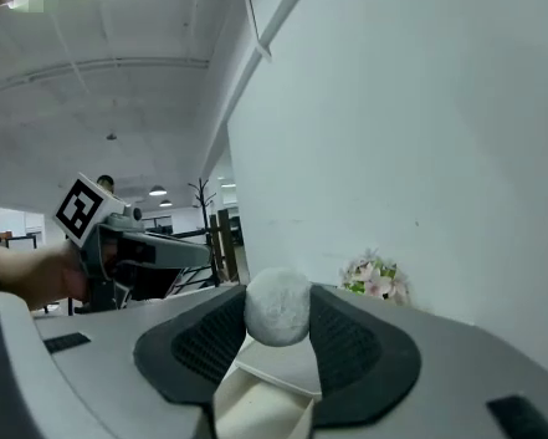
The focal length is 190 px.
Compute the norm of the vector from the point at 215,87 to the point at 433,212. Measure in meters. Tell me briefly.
They're about 2.48 m apart.

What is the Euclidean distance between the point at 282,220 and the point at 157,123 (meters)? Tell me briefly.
4.25 m or so.

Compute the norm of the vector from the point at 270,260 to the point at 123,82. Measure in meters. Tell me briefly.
About 3.57 m, straight-line.

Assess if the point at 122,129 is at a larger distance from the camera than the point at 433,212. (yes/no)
Yes.

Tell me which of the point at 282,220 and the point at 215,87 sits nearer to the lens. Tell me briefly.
The point at 282,220 sits closer.

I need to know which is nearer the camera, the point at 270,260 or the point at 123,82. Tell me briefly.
That would be the point at 270,260.

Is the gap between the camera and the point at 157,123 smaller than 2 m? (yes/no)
No.

